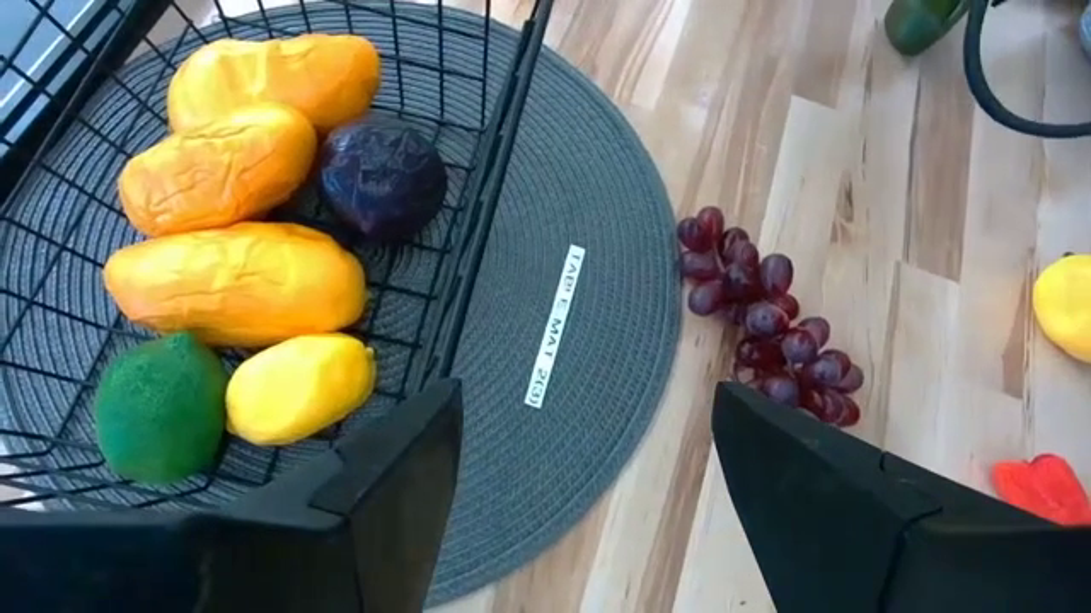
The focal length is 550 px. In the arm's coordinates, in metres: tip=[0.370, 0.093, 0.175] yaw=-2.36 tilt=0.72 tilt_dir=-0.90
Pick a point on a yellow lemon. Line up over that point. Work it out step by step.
Yellow lemon: at (300, 385)
Spot straight below the gripper: (536, 479)
Error right in the picture ≈ -0.108 m
Error up in the picture ≈ 0.036 m
Picture right, in the arm's axes = (cos(yaw), sin(yaw)) = (cos(-2.36), sin(-2.36)) = (-0.710, -0.704)
Picture up, in the arm's axes = (-sin(yaw), cos(yaw)) = (0.704, -0.710)
Move = error right · picture right + error up · picture up = -0.108 · (-0.710, -0.704) + 0.036 · (0.704, -0.710) = (0.102, 0.050) m
Target = tip + move = (0.370, 0.093) + (0.102, 0.050) = (0.472, 0.143) m
Distance to move = √(0.102² + 0.050²) = 0.114 m
Lined up before the move (within 0.02 m)? 0.114 ≥ 0.02, so no
